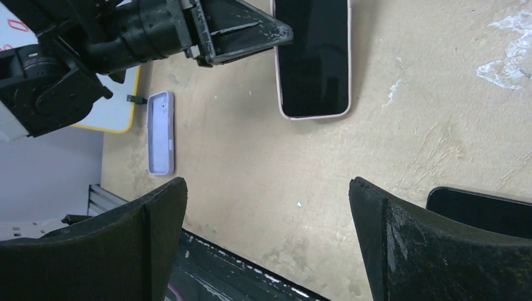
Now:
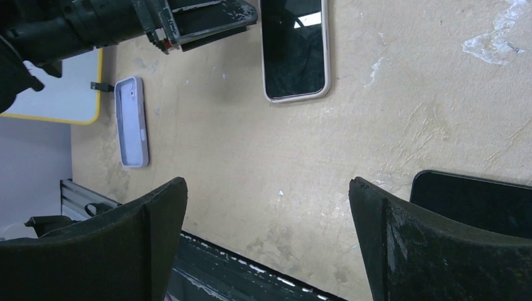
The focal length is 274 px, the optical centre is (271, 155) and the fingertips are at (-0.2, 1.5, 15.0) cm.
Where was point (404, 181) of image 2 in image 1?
[419, 197]
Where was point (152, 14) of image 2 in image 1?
[192, 33]
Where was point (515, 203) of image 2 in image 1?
[528, 221]
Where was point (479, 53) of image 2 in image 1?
[493, 78]
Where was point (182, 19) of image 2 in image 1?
[219, 40]
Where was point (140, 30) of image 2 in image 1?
[180, 46]
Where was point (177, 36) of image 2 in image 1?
[212, 56]
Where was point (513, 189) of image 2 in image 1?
[527, 208]
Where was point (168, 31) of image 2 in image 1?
[205, 51]
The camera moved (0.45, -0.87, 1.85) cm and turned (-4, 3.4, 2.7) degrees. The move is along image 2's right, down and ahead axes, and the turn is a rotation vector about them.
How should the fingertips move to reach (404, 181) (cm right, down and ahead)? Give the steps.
Same point in image 1: (419, 197)
Lens distortion: small
Corrected for the turn = (419, 197) rotated by (4, -3.4, -2.7) degrees = (399, 170)
Disparity in y = 170 - 181 = -11 px
Pixels from centre = 170 - 155 = 15 px
Depth = (focal length * move down - pixels from centre * move ahead) / disparity = (274 * (-0.87) - 15 * 1.85) / (-11) = (-238.38 - 27.75) / (-11) = -266.13 / (-11) = 24.2 cm
Right of the camera ~ 11.9 cm
Down from the camera ~ 2.4 cm
Offset = (right, down, depth) - fingertips = (11.9, 2.4, 24.2) - (-0.2, 1.5, 15.0) = (12.1, 0.9, 9.2) cm
If I closed now, would that point be between the fingertips? no
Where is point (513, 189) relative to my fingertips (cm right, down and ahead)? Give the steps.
Same point in image 1: (527, 208)
Lens distortion: too large to triangulate
Depth by eye ~ 19.4 cm
Right of the camera ~ 17.5 cm
Down from the camera ~ 2.5 cm
Offset = (right, down, depth) - fingertips = (17.5, 2.5, 19.4) - (-0.2, 1.5, 15.0) = (17.7, 1.0, 4.4) cm
If I closed now, would that point be between the fingertips? no
